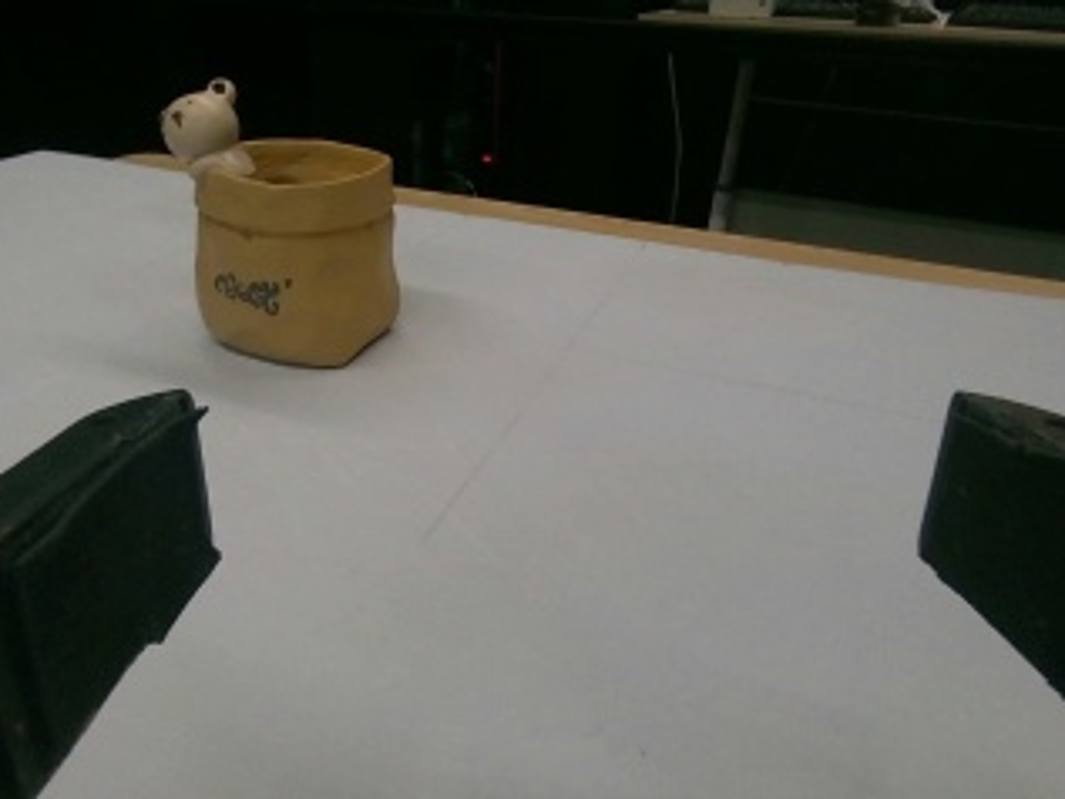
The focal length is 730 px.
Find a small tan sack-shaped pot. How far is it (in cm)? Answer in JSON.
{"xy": [297, 287], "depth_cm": 28.1}
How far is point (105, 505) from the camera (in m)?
0.069
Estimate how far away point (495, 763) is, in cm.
15.7
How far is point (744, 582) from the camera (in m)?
0.205
